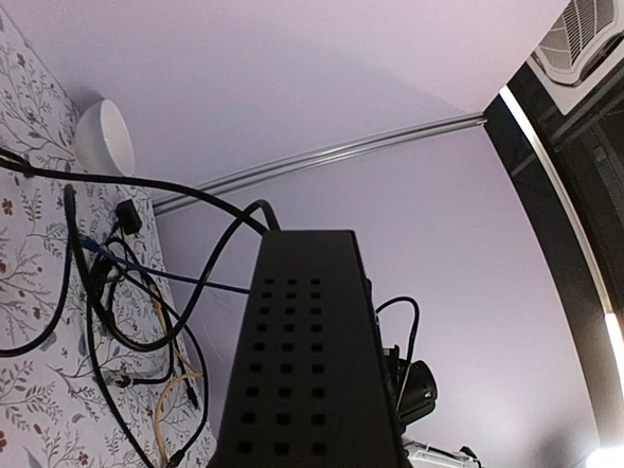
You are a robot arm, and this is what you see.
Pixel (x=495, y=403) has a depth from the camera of 73.9 centimetres.
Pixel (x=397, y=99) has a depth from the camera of 76.0 centimetres.
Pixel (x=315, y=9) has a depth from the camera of 45.4 centimetres.
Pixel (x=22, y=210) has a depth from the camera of 27.2 centimetres.
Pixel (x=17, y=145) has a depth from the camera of 27.8 centimetres.
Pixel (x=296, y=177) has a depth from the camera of 88.1 centimetres.
